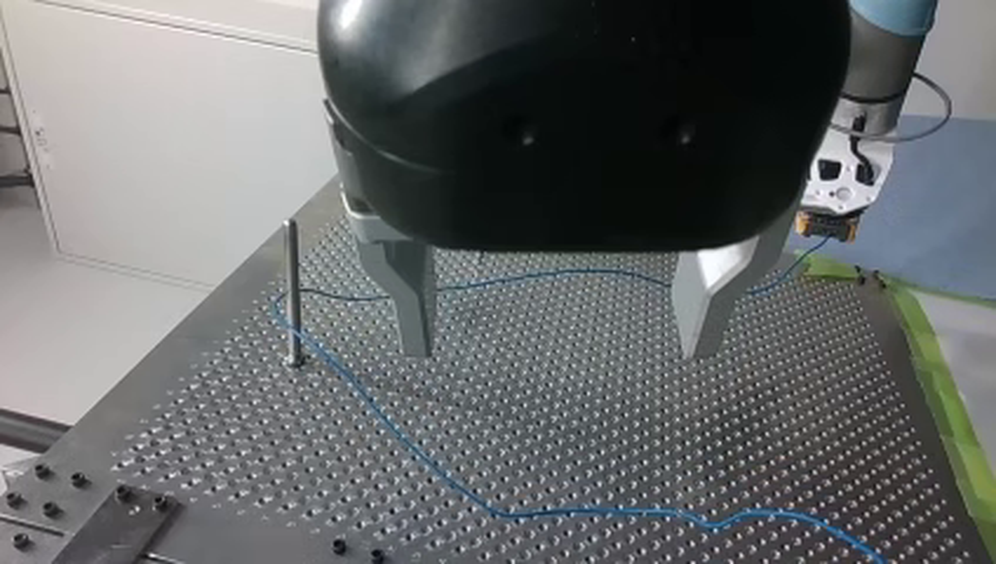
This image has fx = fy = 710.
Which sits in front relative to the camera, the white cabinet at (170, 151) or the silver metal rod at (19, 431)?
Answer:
the silver metal rod
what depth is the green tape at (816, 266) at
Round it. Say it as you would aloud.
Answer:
one hundred three centimetres
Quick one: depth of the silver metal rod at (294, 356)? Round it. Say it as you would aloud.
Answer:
seventy centimetres
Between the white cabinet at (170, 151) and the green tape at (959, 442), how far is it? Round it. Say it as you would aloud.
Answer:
one hundred sixty-six centimetres
